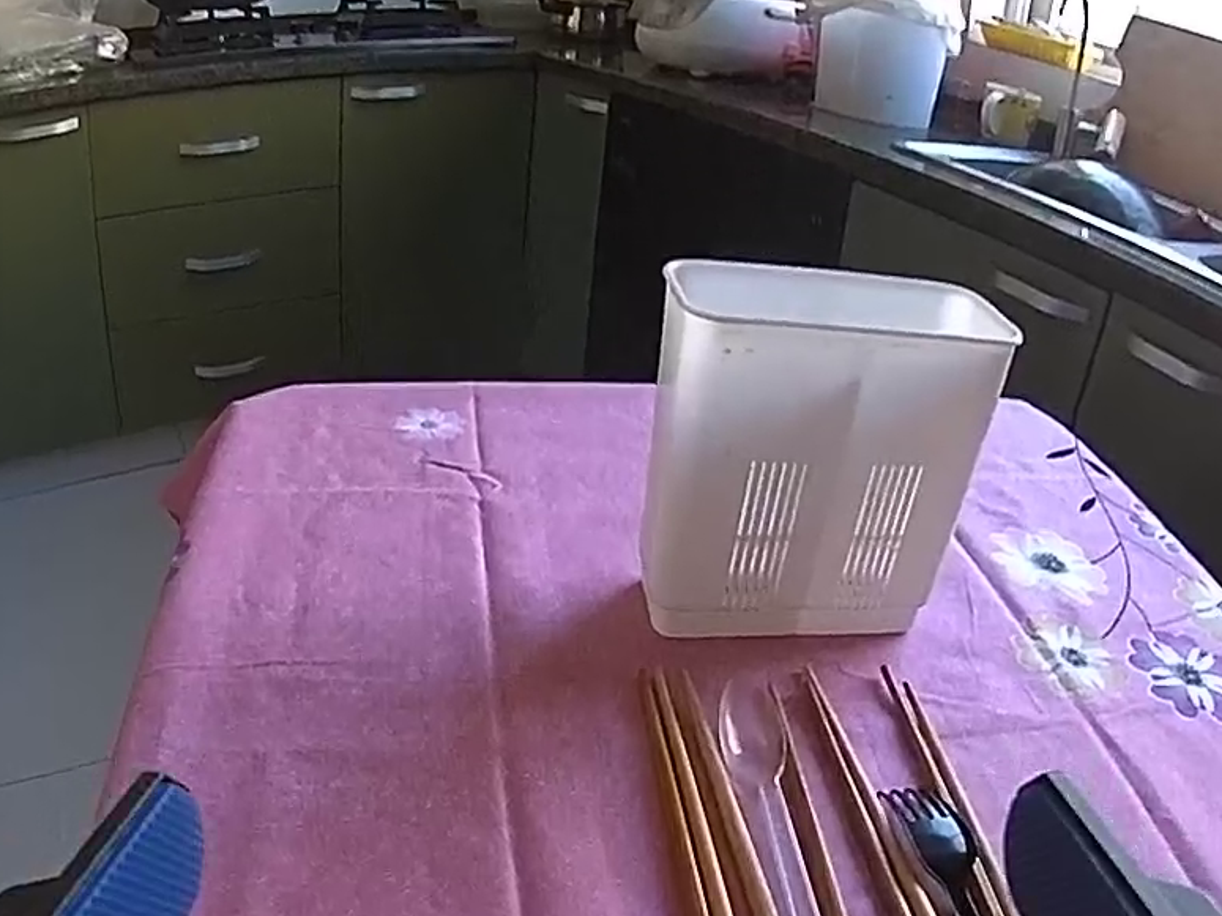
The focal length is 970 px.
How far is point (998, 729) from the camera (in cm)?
40.3
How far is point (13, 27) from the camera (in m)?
1.349
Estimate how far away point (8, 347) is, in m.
1.543
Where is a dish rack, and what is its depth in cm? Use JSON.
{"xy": [823, 412], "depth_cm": 37.5}
